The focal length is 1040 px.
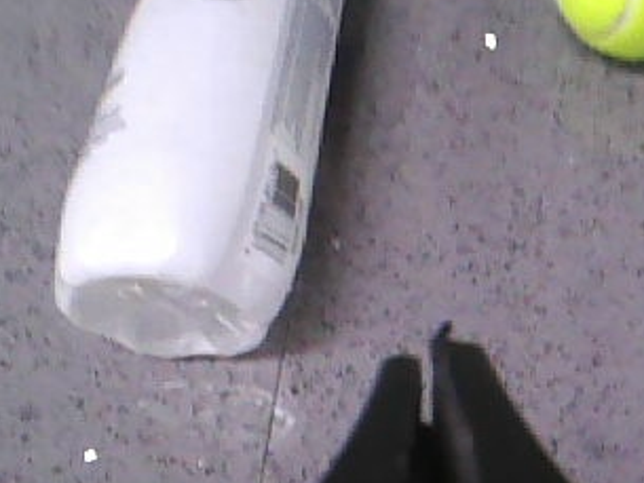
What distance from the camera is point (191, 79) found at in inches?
12.91

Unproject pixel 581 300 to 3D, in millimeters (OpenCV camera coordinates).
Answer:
(87, 20, 346)

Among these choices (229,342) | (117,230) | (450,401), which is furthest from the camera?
(229,342)

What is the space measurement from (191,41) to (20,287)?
112 mm

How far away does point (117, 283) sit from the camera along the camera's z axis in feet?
1.010

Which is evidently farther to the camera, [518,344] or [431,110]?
[431,110]

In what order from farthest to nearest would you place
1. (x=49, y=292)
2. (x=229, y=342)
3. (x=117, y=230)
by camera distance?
(x=49, y=292) > (x=229, y=342) > (x=117, y=230)

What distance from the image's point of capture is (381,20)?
42.6cm

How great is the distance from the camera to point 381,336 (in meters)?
0.350

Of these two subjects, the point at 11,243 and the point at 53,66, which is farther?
the point at 53,66

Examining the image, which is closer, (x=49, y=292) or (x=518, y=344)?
(x=518, y=344)

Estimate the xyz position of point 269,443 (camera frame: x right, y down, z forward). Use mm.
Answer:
(-16, 63, 336)

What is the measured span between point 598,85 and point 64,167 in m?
0.208

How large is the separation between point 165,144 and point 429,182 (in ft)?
0.353

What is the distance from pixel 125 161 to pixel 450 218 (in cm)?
11.9

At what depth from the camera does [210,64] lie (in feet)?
1.085

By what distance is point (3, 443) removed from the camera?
13.80 inches

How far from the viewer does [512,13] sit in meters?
0.419

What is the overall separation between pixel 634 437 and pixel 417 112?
0.148m

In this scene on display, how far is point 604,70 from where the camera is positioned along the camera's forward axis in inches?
15.60

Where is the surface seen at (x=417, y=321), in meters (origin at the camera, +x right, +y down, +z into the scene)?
(0.032, 0.027, 0.351)

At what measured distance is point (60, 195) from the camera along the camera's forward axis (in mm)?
401

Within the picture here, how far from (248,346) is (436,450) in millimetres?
246
